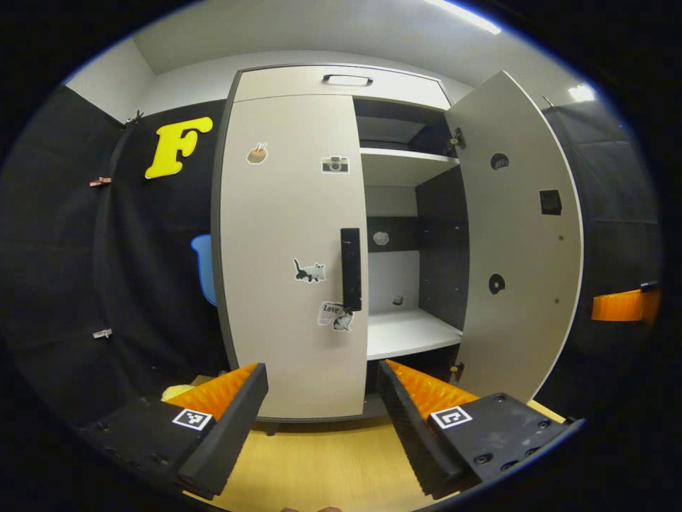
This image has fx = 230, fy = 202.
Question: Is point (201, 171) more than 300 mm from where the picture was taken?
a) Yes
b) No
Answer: a)

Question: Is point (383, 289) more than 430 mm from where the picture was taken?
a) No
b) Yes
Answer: b)

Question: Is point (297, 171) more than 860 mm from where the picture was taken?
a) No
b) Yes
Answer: a)

